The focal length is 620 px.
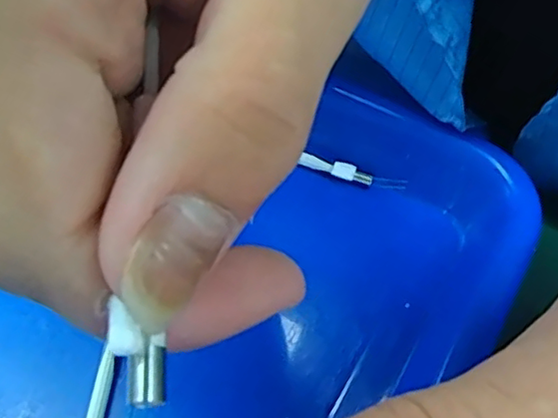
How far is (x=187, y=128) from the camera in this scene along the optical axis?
0.264ft

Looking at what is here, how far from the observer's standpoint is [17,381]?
0.189 meters

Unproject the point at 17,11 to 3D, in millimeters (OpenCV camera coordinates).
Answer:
(-32, -24, 76)

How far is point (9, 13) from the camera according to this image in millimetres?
76

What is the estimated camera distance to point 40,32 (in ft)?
0.254

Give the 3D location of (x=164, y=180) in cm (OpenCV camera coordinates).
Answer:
(-1.5, -0.4, 8.0)

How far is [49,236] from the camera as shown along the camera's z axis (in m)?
0.080

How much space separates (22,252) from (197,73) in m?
0.033

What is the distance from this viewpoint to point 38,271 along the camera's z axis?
82mm

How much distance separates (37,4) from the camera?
0.251ft

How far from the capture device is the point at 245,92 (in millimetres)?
80

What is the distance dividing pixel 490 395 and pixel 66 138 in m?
0.064

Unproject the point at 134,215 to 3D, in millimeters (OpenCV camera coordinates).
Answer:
(-18, 1, 79)

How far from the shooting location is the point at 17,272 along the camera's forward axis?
8.2cm

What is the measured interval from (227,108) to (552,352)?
55mm

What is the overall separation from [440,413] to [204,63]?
0.182ft

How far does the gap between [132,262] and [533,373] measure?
54mm
